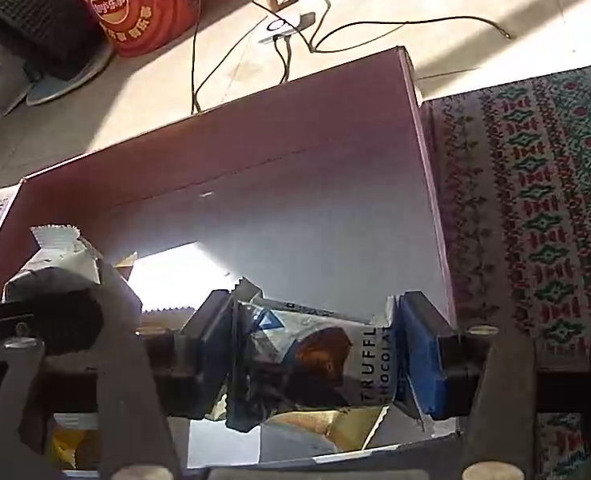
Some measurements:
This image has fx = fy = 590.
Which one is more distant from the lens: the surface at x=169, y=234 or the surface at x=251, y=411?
surface at x=169, y=234
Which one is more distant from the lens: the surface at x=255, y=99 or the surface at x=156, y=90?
surface at x=156, y=90
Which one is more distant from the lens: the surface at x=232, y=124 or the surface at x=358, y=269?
surface at x=232, y=124
